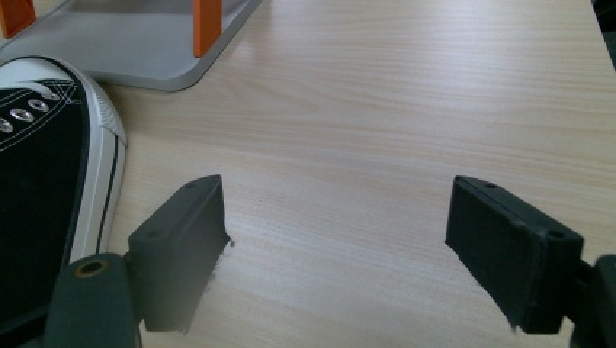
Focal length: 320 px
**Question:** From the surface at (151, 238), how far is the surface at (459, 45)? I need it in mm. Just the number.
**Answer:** 269

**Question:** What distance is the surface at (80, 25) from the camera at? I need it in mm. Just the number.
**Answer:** 327

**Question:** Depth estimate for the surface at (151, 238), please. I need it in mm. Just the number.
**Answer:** 69

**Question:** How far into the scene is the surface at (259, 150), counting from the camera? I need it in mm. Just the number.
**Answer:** 210

